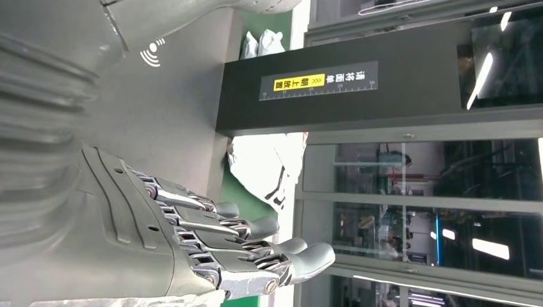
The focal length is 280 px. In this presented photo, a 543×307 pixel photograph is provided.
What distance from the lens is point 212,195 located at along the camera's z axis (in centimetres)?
51.8

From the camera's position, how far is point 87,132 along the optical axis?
31.1 centimetres
